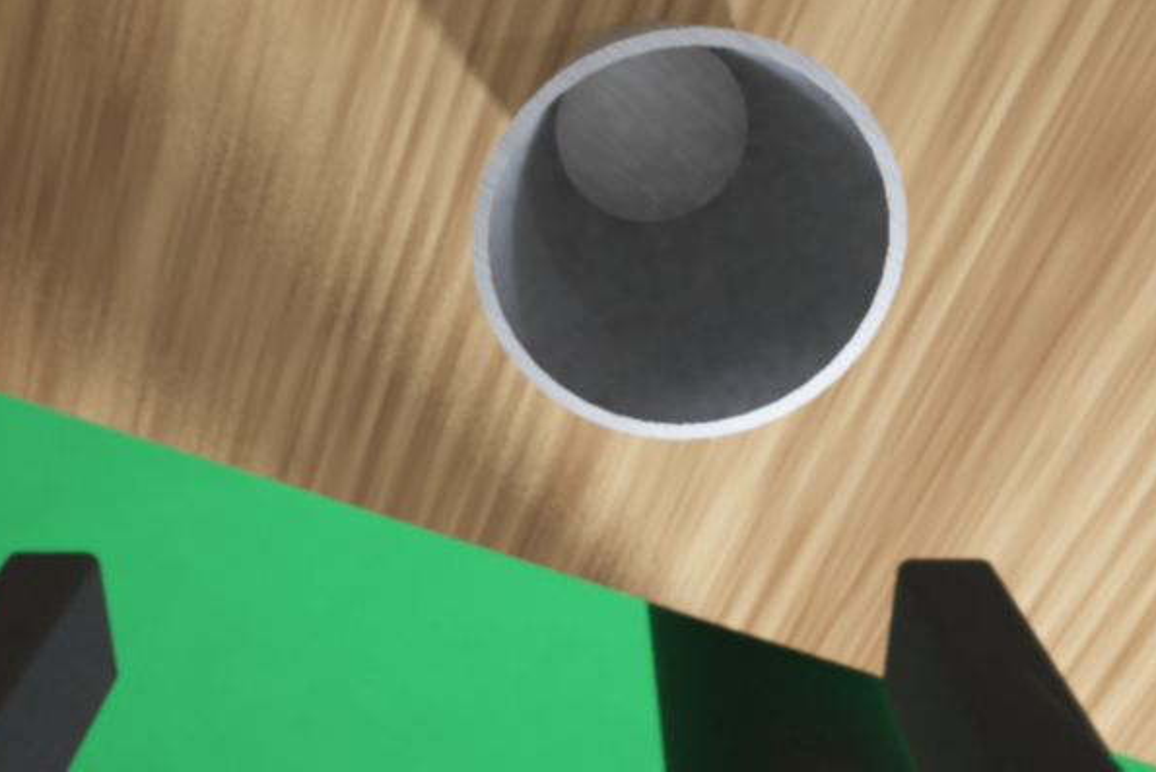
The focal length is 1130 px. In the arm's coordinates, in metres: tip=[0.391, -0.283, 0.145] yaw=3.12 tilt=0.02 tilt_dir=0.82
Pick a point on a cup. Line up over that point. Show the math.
Cup: at (688, 230)
Going straight down, the gripper lands at: (536, 181)
Offset right in the image ~ 0.039 m
Offset up in the image ~ -0.020 m
Image right, in the arm's axes = (cos(yaw), sin(yaw)) = (cos(3.12), sin(3.12)) = (-1.000, 0.022)
Image up, in the arm's axes = (-sin(yaw), cos(yaw)) = (-0.022, -1.000)
Move = offset right * image right + offset up * image up = 0.039 * (-1.000, 0.022) + (-0.020) * (-0.022, -1.000) = (-0.039, 0.021) m
Goal = tip + move = (0.391, -0.283) + (-0.039, 0.021) = (0.352, -0.262) m
Length of the move = sqrt((-0.039)**2 + 0.021**2) = 0.044 m
Already lined up (within 0.02 m)? 0.044 >= 0.02, so no
